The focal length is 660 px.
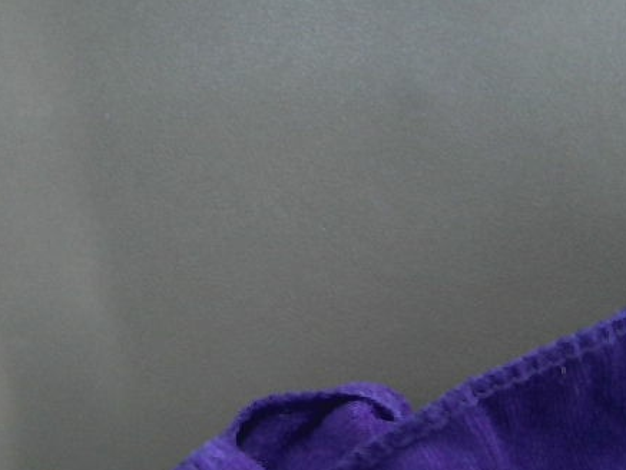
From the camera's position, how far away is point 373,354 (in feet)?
0.56

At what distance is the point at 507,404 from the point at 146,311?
94 millimetres

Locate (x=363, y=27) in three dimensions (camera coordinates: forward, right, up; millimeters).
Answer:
(178, 13, 54)

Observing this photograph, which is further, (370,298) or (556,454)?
(370,298)

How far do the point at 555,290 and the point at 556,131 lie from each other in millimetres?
41

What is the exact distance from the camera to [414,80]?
0.578 feet

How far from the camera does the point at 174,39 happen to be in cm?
17.9

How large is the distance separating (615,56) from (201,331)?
0.13 m

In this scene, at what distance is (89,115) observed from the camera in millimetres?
179

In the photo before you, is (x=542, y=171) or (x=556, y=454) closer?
(x=556, y=454)

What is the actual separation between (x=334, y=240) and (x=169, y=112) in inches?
2.19

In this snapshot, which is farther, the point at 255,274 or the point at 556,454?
the point at 255,274

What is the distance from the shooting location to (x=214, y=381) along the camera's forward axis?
17.2cm

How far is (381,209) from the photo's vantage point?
0.571ft

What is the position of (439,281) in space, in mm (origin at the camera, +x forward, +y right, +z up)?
(172, 33, -12)

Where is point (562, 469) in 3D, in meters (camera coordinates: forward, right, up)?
(0.150, 0.057, -0.054)

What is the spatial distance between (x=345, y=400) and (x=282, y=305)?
30 mm

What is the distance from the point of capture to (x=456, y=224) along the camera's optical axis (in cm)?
17.3

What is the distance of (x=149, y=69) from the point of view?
17.9 cm

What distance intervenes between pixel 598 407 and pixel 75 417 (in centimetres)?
13.1

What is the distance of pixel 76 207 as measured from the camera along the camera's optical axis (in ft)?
0.58
